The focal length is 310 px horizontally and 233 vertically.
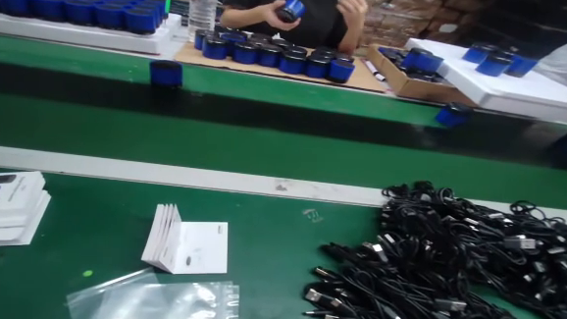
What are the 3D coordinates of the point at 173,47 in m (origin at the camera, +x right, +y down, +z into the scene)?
(-0.275, -0.368, 0.751)

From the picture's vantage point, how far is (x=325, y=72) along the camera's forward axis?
749 mm

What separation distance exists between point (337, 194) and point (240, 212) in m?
0.147

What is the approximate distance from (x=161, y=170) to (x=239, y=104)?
307mm

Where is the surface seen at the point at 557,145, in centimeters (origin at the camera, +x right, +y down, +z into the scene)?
(74.0, -5.0, 87.3)

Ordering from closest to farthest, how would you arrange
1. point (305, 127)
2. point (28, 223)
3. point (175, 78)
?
1. point (28, 223)
2. point (175, 78)
3. point (305, 127)

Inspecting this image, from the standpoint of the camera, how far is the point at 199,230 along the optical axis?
0.332 meters

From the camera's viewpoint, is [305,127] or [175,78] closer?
[175,78]

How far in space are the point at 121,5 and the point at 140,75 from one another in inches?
9.01

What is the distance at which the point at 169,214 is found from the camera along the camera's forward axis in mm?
295

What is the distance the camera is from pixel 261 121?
0.655 meters

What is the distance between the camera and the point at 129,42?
2.138 feet

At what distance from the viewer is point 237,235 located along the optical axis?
1.108 ft

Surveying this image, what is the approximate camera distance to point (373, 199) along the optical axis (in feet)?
1.447

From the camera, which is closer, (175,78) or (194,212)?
(194,212)

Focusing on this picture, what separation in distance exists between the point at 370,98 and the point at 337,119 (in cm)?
13.6

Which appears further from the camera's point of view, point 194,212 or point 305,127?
point 305,127

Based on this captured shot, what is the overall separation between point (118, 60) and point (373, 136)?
0.620 metres

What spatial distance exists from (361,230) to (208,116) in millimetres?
423

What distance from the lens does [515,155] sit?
87.8 centimetres

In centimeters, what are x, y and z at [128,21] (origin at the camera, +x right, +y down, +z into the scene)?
(-32.6, -38.3, 62.7)

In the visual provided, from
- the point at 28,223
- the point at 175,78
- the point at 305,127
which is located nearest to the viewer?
the point at 28,223

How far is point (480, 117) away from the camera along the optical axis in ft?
2.741
